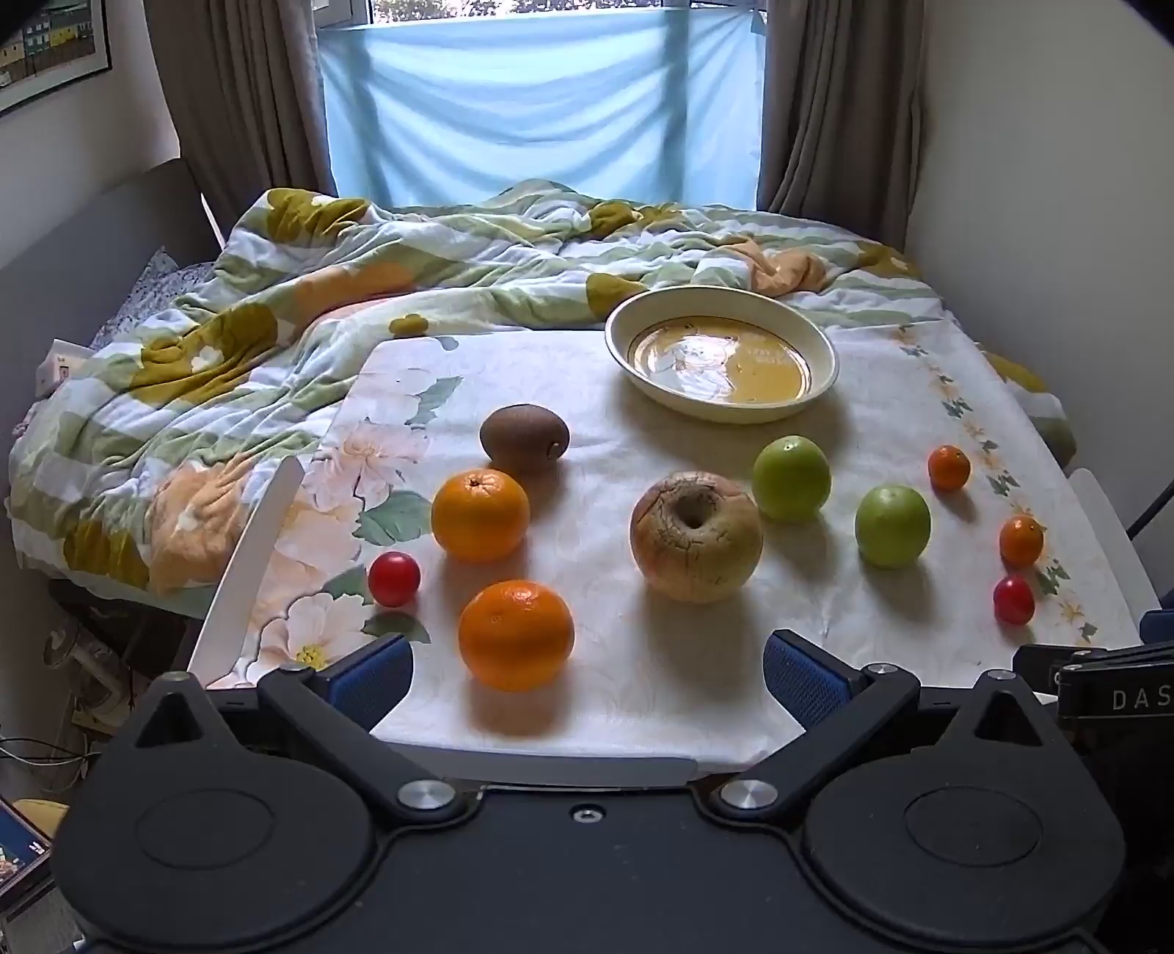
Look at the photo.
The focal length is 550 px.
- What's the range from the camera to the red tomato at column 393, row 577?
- 29.5 centimetres.
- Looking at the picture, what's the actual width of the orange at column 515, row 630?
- 5.6 centimetres.
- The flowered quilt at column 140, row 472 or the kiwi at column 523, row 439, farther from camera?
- The flowered quilt.
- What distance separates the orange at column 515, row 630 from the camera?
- 25.0 centimetres.
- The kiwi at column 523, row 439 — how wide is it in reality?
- 5.7 centimetres.
